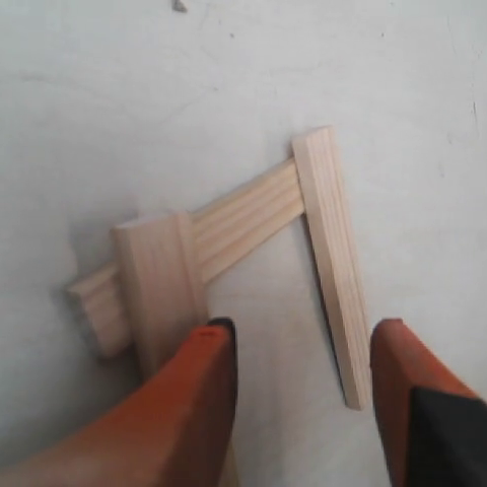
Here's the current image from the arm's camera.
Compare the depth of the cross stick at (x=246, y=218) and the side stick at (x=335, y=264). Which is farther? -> The side stick is further.
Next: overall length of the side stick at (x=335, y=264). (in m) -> My estimate is 0.108 meters.
